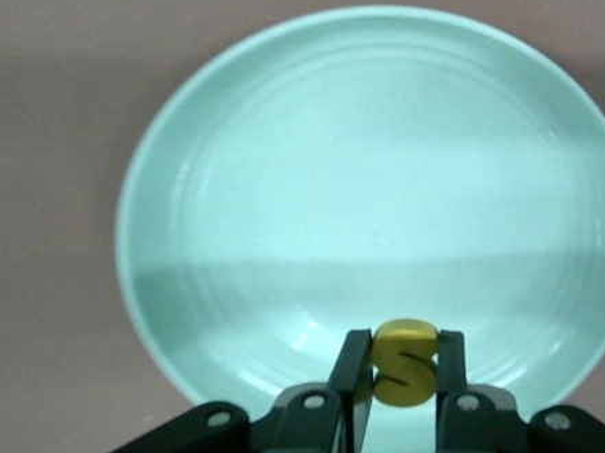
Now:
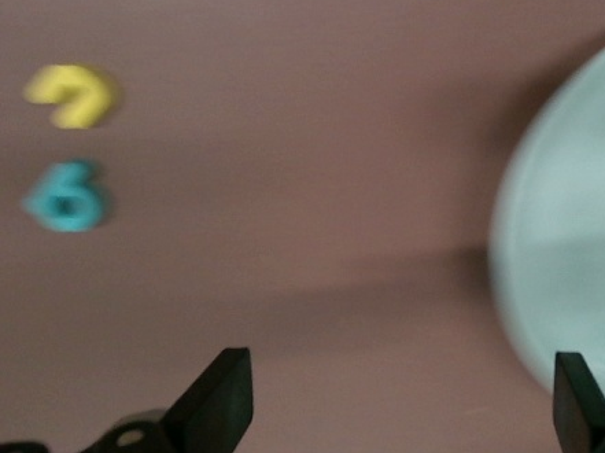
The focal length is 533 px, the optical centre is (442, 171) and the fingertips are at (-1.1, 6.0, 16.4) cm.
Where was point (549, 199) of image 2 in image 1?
[181, 205]
